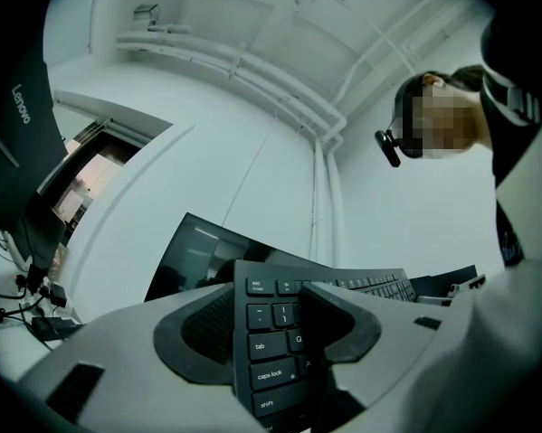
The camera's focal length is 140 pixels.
depth to the spot at (295, 134) (millimeters) ... 1442
sensor-to-spot at (173, 229) distance (millimeters) ... 478
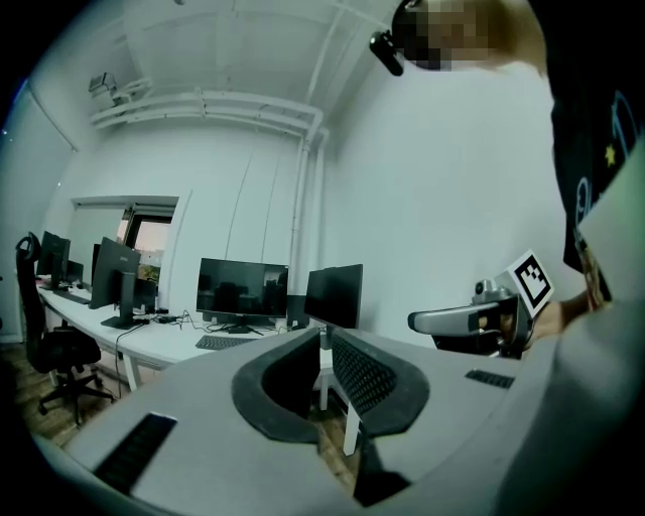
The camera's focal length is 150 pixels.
depth to the spot at (401, 353) (millimeters) ... 64
sensor-to-spot at (302, 142) distance (millimeters) ... 1531
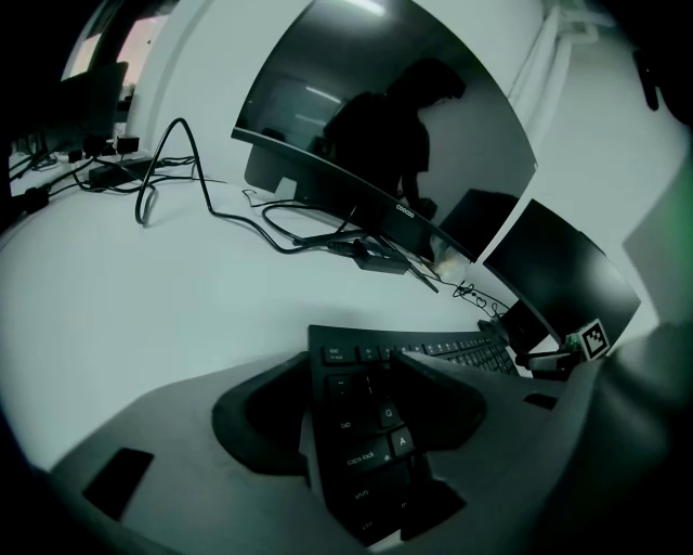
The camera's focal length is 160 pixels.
depth to the spot at (417, 256) (millimeters) ... 496
sensor-to-spot at (205, 249) distance (millimeters) ... 134
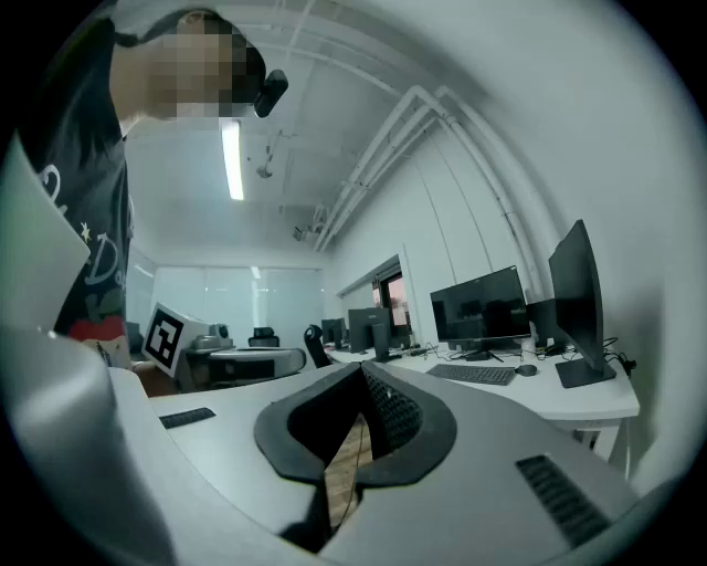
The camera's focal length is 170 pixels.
depth to the spot at (479, 181) (millimeters) ... 992
sensor-to-spot at (377, 143) distance (millimeters) ... 1476
